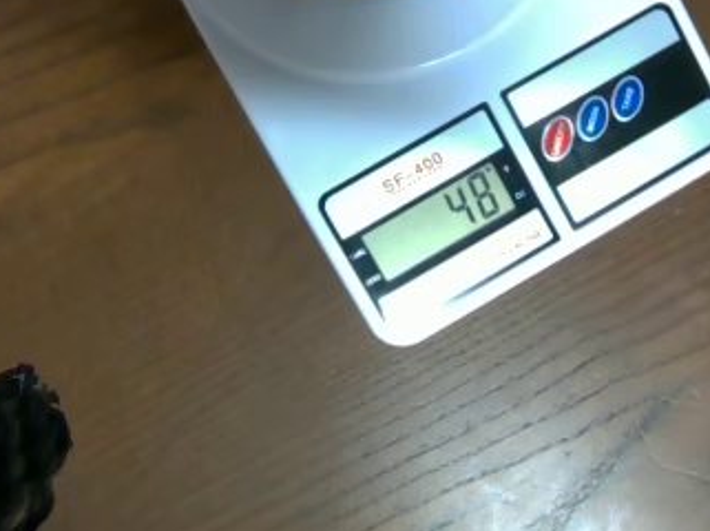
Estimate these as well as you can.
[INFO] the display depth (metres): 0.249
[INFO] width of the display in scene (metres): 0.019
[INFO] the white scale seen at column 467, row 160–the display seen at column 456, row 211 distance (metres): 0.018
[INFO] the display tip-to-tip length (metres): 0.051
